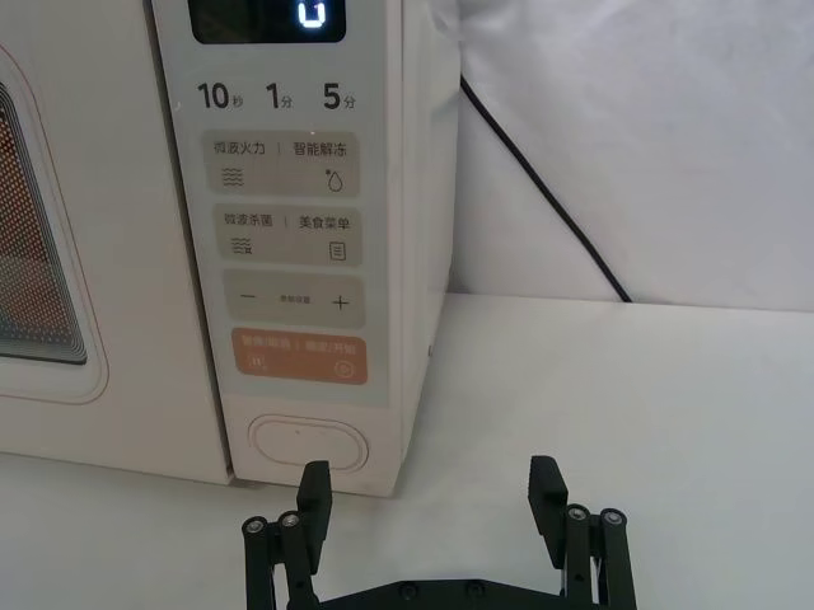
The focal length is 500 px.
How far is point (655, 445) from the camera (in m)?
0.30
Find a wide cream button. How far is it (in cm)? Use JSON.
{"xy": [312, 445], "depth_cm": 23.1}
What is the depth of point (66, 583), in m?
0.21
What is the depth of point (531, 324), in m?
0.44
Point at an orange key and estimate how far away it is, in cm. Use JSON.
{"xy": [299, 355], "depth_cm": 21.0}
